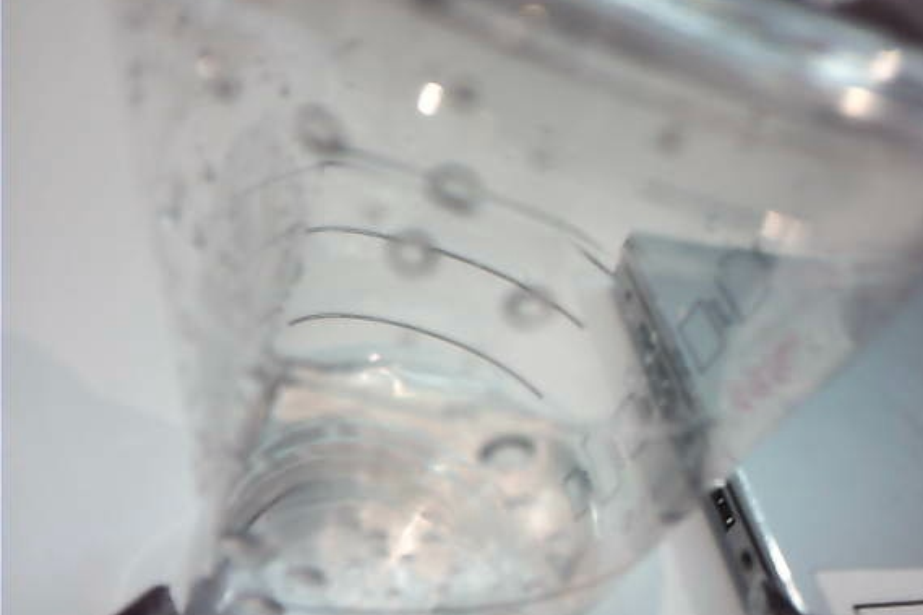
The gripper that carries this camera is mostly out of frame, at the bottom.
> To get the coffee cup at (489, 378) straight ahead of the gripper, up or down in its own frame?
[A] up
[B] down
B
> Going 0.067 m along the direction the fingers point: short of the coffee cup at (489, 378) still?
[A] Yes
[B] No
A
